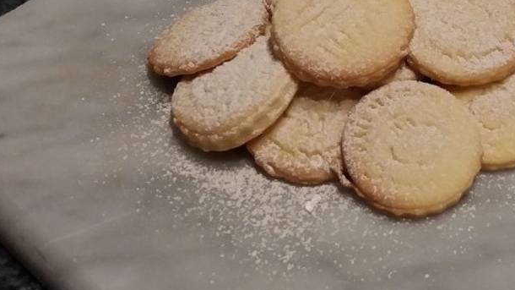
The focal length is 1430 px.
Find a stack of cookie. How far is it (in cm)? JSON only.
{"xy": [386, 75], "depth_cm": 58.5}
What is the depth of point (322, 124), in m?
0.586
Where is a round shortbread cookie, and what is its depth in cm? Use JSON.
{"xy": [342, 27], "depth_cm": 58.4}
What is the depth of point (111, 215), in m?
0.571
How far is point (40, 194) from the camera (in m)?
0.578
